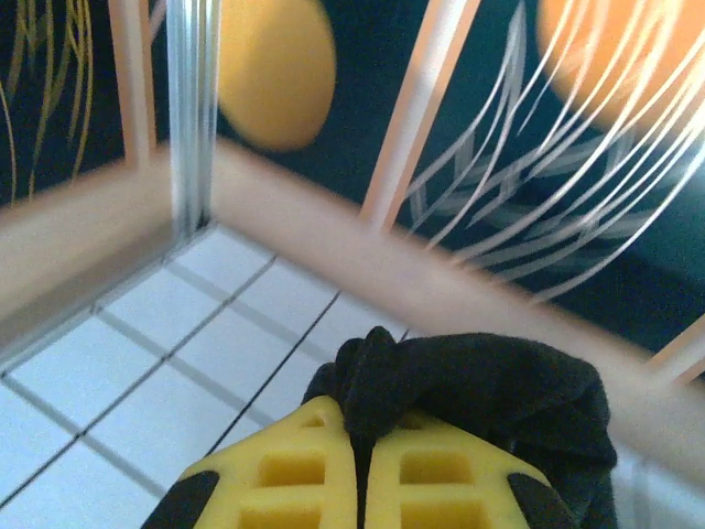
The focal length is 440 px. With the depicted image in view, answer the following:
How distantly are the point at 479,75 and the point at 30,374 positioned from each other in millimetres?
492

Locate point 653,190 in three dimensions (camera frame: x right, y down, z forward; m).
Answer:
(0.261, -0.066, 0.371)

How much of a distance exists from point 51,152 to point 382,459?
465 mm

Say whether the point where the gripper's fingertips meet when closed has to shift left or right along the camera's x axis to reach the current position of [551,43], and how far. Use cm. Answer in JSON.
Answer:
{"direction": "right", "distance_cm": 16.1}

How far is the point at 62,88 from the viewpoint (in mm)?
387

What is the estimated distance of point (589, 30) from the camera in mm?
333

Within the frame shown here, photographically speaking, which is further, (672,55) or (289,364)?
(289,364)

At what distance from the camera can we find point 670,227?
380 millimetres

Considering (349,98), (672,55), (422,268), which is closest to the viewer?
(672,55)

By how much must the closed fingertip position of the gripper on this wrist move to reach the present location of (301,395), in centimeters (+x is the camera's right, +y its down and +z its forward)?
(-5.2, 9.9, 35.9)

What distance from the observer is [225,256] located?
572 mm

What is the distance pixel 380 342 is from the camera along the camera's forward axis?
0.277 feet

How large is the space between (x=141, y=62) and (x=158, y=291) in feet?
0.81

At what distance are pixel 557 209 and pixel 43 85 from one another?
0.48 meters

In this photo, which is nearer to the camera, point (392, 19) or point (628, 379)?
point (392, 19)

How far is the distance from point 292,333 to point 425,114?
27.9cm

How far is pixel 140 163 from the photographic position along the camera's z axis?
0.51 metres

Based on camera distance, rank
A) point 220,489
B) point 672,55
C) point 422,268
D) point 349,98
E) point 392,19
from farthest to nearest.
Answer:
point 422,268
point 349,98
point 392,19
point 672,55
point 220,489

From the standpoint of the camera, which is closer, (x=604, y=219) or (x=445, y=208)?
(x=604, y=219)

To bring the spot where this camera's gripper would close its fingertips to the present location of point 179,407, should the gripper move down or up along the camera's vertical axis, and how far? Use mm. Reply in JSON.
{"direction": "down", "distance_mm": 99}

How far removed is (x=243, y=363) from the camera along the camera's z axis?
463mm

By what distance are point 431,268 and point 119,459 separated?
36.3cm

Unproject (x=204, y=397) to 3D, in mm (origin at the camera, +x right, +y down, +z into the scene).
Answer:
(-143, 127, 425)

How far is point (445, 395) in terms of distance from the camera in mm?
77

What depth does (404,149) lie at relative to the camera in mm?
453

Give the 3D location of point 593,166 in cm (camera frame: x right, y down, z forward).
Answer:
(21.5, -8.9, 38.2)

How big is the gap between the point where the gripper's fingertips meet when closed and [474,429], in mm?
26
